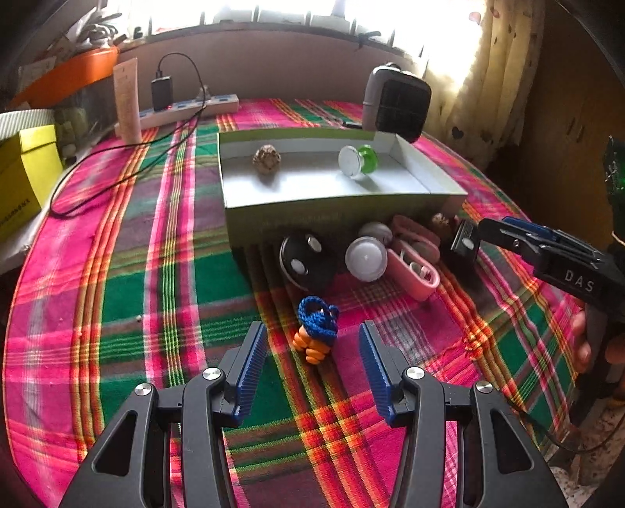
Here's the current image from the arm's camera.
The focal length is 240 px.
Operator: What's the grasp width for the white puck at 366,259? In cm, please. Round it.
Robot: Roughly 3 cm
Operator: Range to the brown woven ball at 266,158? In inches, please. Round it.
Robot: Roughly 8 in
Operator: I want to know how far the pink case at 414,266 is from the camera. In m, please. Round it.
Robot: Roughly 0.16 m
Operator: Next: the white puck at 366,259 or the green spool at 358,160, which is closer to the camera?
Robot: The white puck
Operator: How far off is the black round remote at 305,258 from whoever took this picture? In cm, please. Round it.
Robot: Roughly 14 cm
